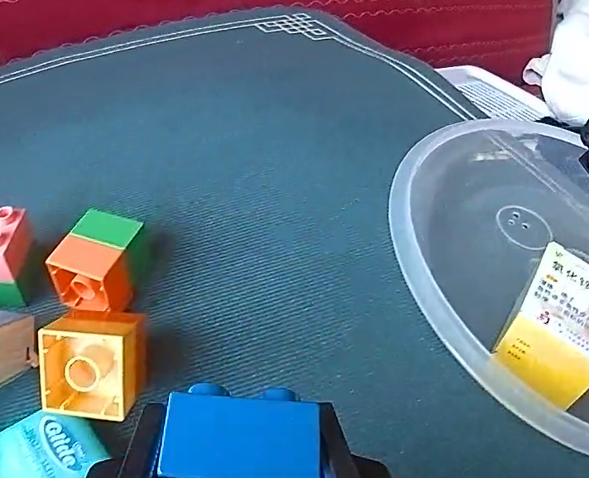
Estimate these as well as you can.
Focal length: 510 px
Quick one: depth of the surface at column 259, row 147, in cm?
34.1 cm

Quick one: depth of the surface at column 156, row 434, in cm?
9.6 cm

Quick one: depth of the surface at column 243, row 369, in cm?
21.1 cm

Quick one: depth of the surface at column 25, row 226, in cm?
22.3 cm

